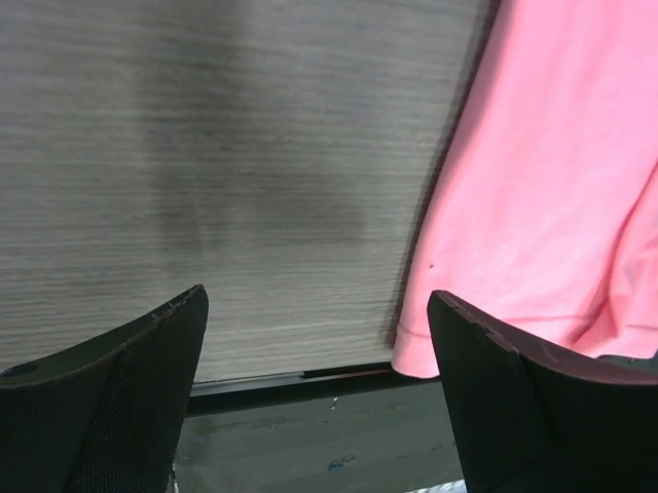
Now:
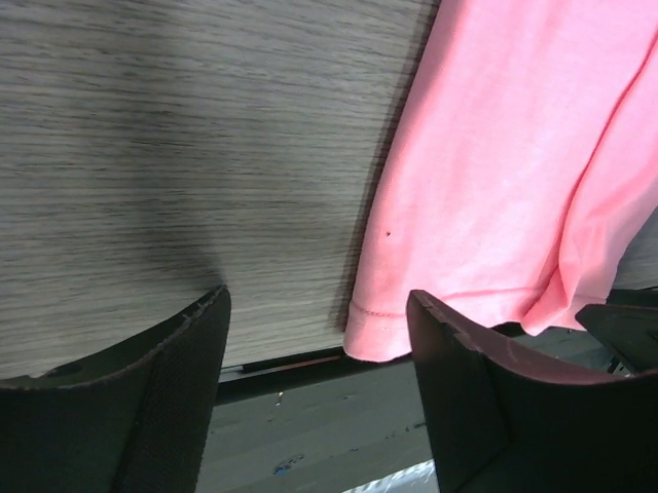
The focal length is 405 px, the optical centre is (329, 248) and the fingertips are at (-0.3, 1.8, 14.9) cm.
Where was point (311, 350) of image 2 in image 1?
[362, 363]
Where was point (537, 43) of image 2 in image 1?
[573, 96]
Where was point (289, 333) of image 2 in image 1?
[343, 347]
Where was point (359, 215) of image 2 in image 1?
[406, 248]
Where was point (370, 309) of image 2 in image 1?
[415, 331]
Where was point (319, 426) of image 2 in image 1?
[369, 431]
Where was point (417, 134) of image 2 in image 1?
[457, 180]
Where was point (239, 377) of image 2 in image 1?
[301, 381]
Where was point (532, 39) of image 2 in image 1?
[567, 93]
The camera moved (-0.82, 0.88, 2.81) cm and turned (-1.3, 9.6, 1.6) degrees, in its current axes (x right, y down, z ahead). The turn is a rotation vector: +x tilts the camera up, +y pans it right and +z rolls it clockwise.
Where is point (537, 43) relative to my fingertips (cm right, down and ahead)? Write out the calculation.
In image 1: (573, 96)
Lens distortion: small
Corrected for the turn = (573, 96) rotated by (1.3, -9.6, -1.6) degrees = (486, 93)
Parallax in x = 486 - 537 = -51 px
Pixels from centre = 486 - 329 = 157 px
Depth = (focal length * move right - pixels from centre * move ahead) / parallax = (405 * (-0.82) - 157 * 2.81) / (-51) = (-332.1 - 441.17) / (-51) = -773.27 / (-51) = 15.2 cm
Right of the camera = (x - centre x) * depth / focal length = (537 - 329) * 15.2 / 405 = 7.8 cm
Down from the camera = (y - centre y) * depth / focal length = (43 - 248) * 15.2 / 405 = -7.7 cm
Offset = (right, down, depth) - fingertips = (7.8, -7.7, 15.2) - (-0.3, 1.8, 14.9) = (8.1, -9.5, 0.3) cm
Between the fingers? no
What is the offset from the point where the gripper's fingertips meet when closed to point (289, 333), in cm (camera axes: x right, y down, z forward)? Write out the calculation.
In image 1: (343, 347)
Lens distortion: small
Corrected for the turn = (343, 347) rotated by (1.3, -9.6, -1.6) degrees = (278, 339)
Parallax in x = 278 - 289 = -11 px
Pixels from centre = 278 - 329 = -51 px
Depth = (focal length * move right - pixels from centre * move ahead) / parallax = (405 * (-0.82) - (-51) * 2.81) / (-11) = (-332.1 - (-143.31)) / (-11) = -188.79 / (-11) = 17.2 cm
Right of the camera = (x - centre x) * depth / focal length = (289 - 329) * 17.2 / 405 = -1.7 cm
Down from the camera = (y - centre y) * depth / focal length = (333 - 248) * 17.2 / 405 = 3.6 cm
Offset = (right, down, depth) - fingertips = (-1.7, 3.6, 17.2) - (-0.3, 1.8, 14.9) = (-1.4, 1.8, 2.3) cm
Between the fingers? no
